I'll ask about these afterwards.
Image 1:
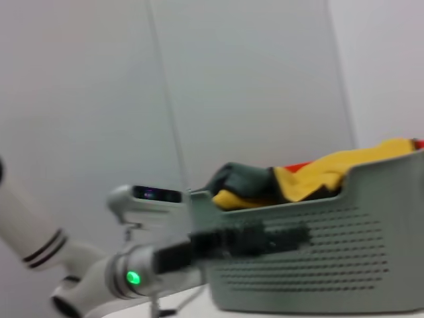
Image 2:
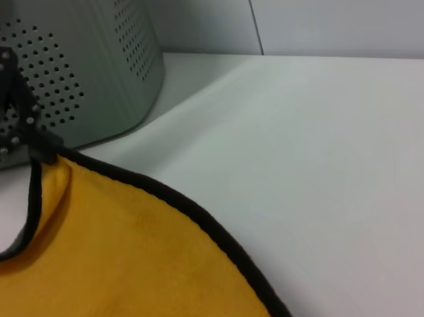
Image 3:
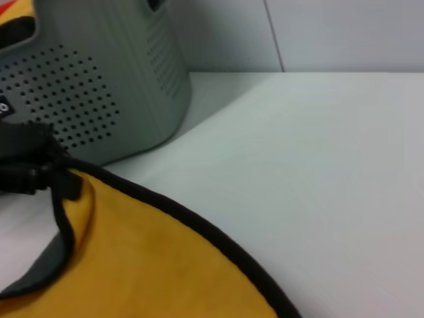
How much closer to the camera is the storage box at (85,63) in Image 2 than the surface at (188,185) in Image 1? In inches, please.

15.1

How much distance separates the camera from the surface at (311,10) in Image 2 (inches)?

18.4

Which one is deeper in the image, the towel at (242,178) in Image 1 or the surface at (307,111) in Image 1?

surface at (307,111) in Image 1

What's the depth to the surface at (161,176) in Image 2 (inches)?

14.5

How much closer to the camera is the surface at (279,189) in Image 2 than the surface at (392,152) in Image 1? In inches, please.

10.7

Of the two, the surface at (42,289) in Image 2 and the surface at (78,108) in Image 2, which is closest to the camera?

surface at (42,289) in Image 2

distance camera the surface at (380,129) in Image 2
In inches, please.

13.3

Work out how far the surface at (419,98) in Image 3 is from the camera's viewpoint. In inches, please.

15.7

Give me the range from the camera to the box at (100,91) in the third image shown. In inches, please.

17.4

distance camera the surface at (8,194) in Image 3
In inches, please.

20.2

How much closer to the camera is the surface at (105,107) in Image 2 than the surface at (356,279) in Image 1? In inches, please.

2.9

